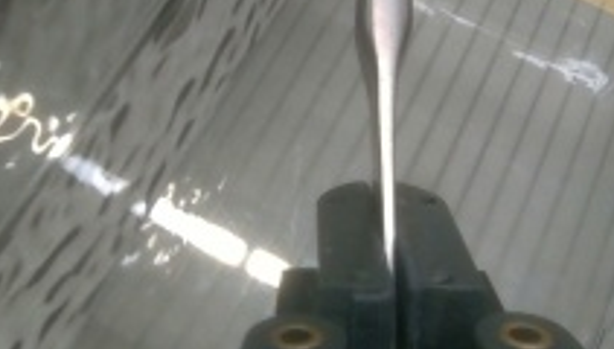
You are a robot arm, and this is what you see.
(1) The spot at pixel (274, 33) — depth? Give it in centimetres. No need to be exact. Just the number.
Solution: 23
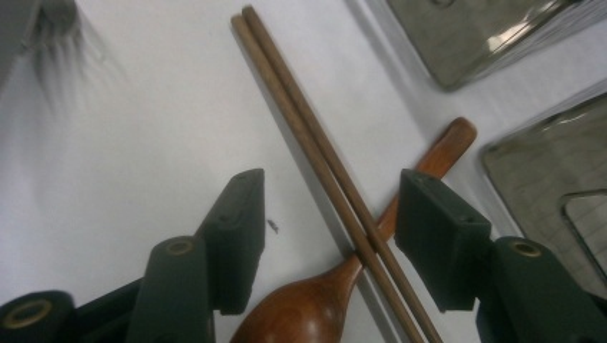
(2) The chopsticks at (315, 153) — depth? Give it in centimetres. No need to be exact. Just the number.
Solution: 16
